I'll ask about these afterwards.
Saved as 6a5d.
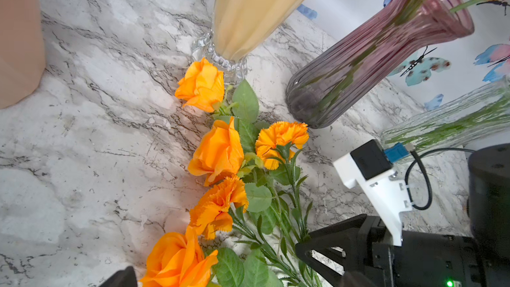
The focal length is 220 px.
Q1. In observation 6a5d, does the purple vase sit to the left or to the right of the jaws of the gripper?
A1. right

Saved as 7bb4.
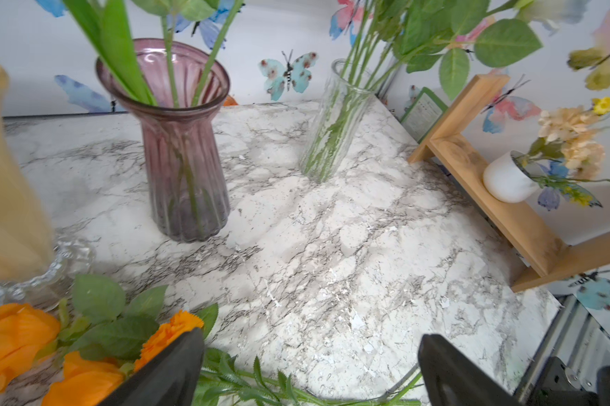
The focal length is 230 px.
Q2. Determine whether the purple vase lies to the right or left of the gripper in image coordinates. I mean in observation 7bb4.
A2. left

